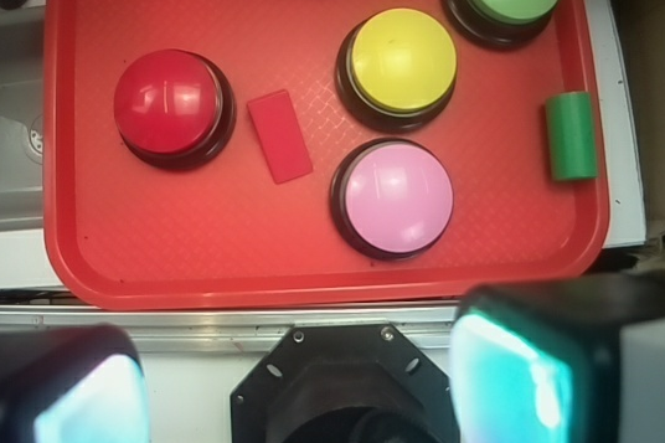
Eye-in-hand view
> Would the horizontal pixel coordinate of the centre be larger than that of the red button at column 166, row 102?
[A] no [B] yes
B
> Would the part of the red tray at column 144, row 236 survive a crop that discards the left half of the image?
[A] yes [B] no
B
> Which half of the photo could be discarded by mistake without losing the part of the red tray at column 144, row 236, left or right?
[A] right [B] left
A
